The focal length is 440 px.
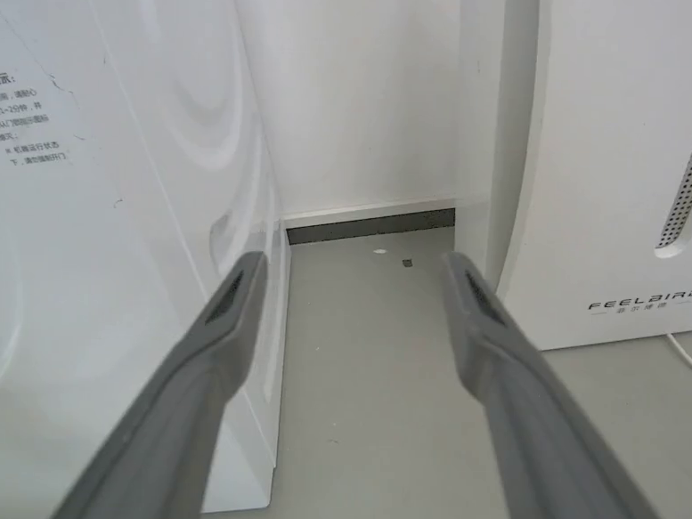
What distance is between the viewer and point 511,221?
509 mm

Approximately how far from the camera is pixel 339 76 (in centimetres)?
70.8

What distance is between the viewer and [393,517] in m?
0.490

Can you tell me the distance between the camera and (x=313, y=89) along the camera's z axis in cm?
72.3

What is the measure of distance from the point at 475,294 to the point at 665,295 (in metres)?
0.590

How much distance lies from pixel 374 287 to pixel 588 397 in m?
0.363

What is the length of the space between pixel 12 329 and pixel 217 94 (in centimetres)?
29.8

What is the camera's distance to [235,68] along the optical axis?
58.0 cm

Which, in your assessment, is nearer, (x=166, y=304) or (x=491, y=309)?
(x=491, y=309)

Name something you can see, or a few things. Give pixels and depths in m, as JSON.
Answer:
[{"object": "white appliance marked FEELBIRD", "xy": [668, 146], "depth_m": 0.408}]

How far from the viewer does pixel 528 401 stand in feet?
0.245

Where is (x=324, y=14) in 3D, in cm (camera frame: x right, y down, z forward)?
(-3.2, -37.5, 65.2)

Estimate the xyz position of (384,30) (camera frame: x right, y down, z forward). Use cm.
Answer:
(6.0, -35.8, 66.7)

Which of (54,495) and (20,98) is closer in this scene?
(20,98)

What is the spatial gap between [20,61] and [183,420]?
0.211 m

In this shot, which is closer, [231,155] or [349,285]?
[231,155]

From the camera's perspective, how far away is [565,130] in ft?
1.293

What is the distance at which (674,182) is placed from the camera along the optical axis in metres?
0.435
